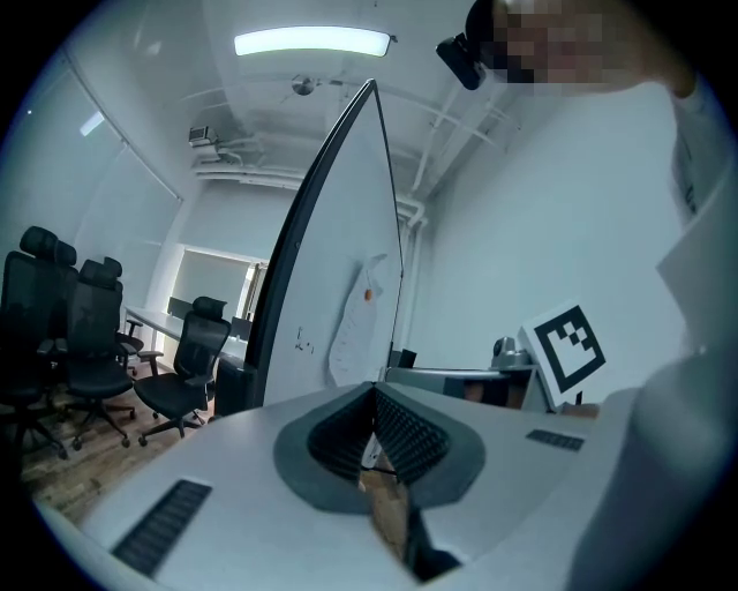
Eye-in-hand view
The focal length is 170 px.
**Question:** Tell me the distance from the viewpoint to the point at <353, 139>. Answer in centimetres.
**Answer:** About 22.3 centimetres

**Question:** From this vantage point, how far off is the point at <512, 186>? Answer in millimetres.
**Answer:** About 1049 millimetres

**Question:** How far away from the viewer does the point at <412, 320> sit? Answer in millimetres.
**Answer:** About 2111 millimetres

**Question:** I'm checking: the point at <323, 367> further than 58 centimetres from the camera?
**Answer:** Nope

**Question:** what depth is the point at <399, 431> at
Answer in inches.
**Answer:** About 3.0 inches

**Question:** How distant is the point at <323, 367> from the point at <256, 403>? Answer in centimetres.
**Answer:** About 13.0 centimetres

